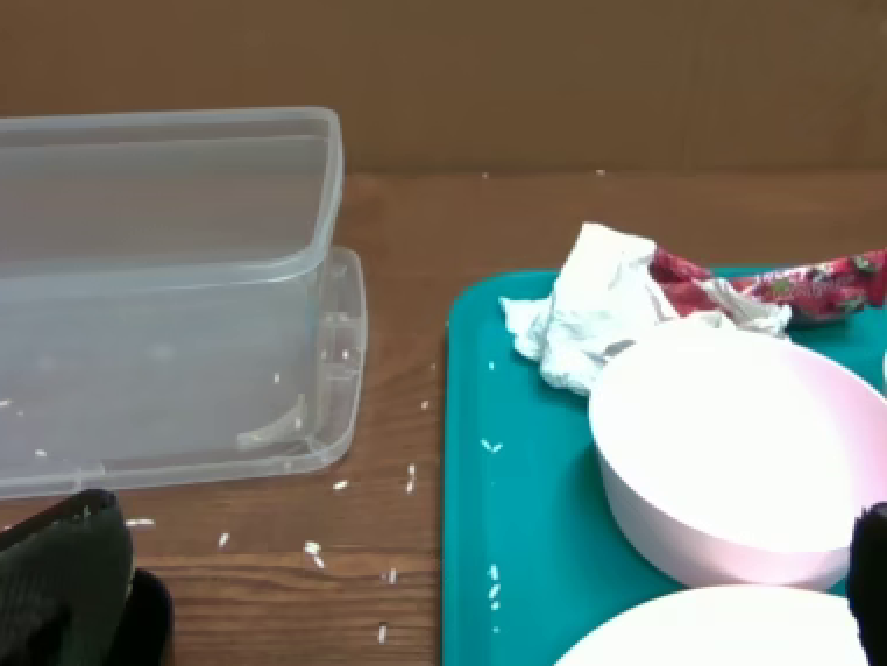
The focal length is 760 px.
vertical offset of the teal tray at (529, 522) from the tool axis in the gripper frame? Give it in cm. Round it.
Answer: Down: 16 cm
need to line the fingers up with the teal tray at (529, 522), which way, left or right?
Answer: Right
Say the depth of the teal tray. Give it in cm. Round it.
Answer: 31 cm
